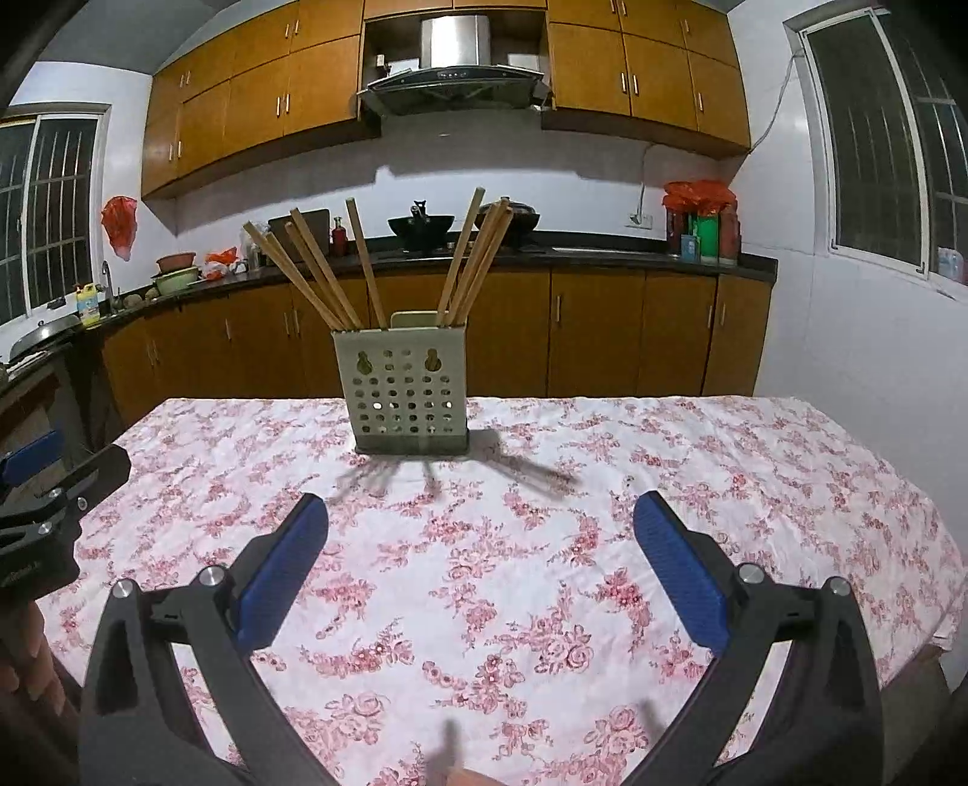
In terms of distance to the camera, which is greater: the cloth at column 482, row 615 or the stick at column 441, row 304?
The stick, I'd say.
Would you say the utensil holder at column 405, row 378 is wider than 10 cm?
yes
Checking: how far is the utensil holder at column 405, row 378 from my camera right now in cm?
Around 36.7 cm.
